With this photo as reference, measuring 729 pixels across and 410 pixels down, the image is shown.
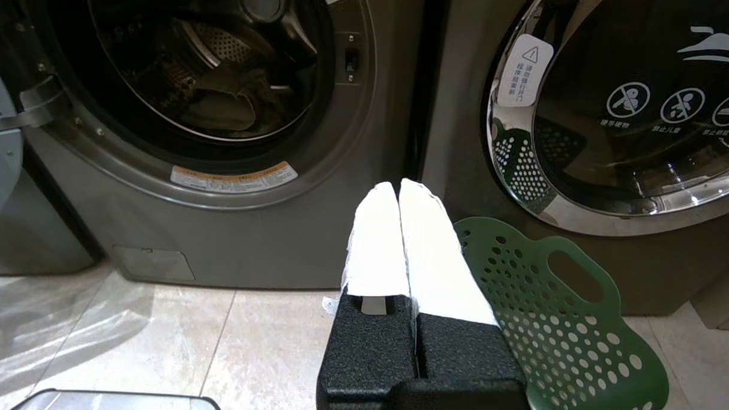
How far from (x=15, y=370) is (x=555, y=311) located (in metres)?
1.095

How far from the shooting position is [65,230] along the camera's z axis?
0.872 m

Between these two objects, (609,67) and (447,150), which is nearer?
(609,67)

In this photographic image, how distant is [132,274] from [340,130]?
65.9 centimetres

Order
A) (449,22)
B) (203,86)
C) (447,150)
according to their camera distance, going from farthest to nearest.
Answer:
(203,86) > (447,150) > (449,22)

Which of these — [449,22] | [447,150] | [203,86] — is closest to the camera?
[449,22]

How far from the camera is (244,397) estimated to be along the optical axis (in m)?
0.780

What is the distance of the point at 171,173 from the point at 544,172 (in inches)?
26.59

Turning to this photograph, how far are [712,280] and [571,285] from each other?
44.5 centimetres

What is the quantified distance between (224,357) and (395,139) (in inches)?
23.65

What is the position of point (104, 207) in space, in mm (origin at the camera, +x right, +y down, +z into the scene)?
(-527, 6, 767)

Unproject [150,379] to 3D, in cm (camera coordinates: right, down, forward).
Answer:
(-45.2, 36.7, 79.5)

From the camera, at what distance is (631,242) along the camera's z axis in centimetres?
75.2

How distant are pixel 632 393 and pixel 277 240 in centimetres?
67.6

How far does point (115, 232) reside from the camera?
82.1 cm

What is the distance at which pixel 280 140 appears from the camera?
2.349ft

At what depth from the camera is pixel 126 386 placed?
0.781 m

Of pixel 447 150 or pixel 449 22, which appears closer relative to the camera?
pixel 449 22

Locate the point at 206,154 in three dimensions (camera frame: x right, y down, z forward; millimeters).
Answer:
(-310, -99, 744)

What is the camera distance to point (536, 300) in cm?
71.8

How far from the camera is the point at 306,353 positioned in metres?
0.852

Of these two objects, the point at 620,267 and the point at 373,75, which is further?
the point at 620,267

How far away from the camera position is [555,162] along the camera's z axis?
63.0cm
